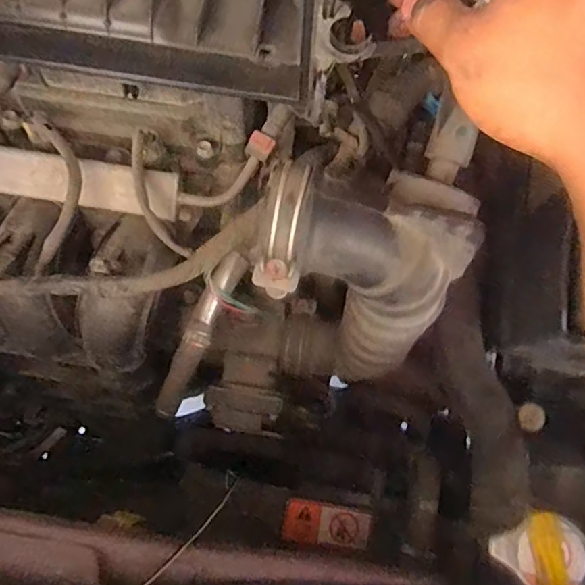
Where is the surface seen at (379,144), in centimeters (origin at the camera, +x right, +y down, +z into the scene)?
(6.9, -11.7, 40.0)

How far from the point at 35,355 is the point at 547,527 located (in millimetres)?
381

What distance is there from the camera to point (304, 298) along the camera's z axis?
45.2 cm

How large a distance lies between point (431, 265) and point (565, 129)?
0.315ft

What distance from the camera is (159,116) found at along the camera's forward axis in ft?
1.28

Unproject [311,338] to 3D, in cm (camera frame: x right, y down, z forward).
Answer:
(1.7, 3.8, 45.4)

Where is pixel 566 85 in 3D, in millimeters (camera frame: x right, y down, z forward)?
(106, -80, 193)

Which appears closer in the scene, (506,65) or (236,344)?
(506,65)

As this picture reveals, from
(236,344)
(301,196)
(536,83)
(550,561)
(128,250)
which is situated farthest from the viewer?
(236,344)

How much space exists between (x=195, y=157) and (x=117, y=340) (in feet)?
0.49

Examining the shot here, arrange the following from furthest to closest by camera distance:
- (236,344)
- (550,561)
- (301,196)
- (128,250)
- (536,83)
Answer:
(236,344) > (128,250) > (550,561) > (301,196) > (536,83)

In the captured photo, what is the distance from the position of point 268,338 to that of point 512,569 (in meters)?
0.24

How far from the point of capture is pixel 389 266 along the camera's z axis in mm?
266

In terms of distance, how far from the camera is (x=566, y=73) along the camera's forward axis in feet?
0.63

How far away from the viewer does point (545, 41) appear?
19.3cm

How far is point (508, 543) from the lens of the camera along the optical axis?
0.29m

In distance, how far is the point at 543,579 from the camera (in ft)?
0.91

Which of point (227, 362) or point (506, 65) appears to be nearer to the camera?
point (506, 65)

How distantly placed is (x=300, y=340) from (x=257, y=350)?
0.04 m

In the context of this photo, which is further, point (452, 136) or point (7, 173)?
point (7, 173)

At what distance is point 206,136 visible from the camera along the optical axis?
1.301 feet

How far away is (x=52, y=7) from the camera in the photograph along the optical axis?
0.34 meters

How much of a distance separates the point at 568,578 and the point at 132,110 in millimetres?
409
